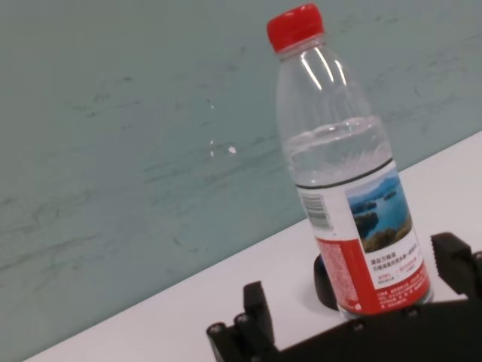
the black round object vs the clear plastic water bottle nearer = clear plastic water bottle
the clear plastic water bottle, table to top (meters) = 0.225
